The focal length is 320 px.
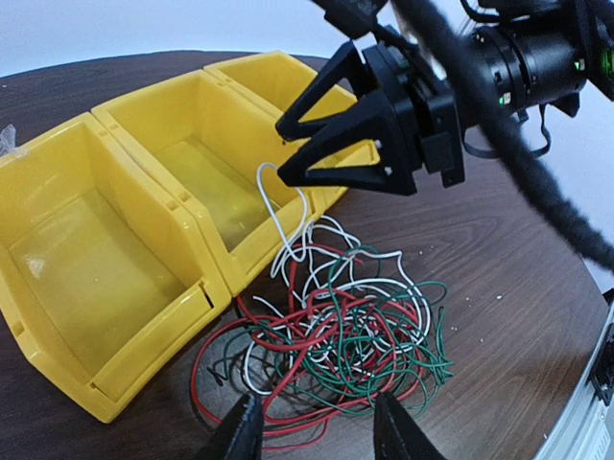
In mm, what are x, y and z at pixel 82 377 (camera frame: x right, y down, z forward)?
(-131, 77, 137)

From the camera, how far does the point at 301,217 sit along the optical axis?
0.264 m

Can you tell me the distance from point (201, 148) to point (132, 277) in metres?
0.159

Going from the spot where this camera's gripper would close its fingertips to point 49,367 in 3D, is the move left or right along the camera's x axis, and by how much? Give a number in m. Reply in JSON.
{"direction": "left", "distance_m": 0.131}

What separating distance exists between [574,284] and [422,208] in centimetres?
35.6

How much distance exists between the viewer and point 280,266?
27.3 centimetres

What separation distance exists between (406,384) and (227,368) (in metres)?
0.148

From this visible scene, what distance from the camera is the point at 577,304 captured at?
419 millimetres

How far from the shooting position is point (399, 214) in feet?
1.202

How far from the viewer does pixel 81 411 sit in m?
0.155

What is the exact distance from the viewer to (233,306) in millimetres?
240

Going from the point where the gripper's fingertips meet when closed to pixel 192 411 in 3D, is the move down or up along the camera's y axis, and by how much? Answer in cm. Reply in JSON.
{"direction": "down", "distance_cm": 6.3}

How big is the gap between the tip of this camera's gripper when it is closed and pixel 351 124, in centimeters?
12.5

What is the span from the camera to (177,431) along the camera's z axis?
0.174 meters

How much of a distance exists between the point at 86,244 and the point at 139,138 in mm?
106

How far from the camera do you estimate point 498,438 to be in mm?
242

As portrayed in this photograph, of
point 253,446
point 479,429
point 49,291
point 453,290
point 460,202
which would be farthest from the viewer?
point 460,202

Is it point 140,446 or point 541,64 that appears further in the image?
point 140,446

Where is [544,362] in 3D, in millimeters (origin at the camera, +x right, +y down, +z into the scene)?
(291, 156, 318)

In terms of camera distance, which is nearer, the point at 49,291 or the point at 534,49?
the point at 534,49

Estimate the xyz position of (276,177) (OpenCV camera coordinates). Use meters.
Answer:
(-0.035, -0.056, 0.286)

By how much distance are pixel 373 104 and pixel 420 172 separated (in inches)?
12.50

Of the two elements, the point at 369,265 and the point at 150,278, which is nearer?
the point at 150,278

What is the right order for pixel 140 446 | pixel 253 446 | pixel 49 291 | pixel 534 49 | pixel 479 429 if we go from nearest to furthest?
pixel 253 446 < pixel 534 49 < pixel 140 446 < pixel 49 291 < pixel 479 429

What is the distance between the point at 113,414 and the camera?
0.469 ft

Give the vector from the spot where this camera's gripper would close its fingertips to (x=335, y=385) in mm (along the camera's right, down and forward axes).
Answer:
(14, 57, 132)
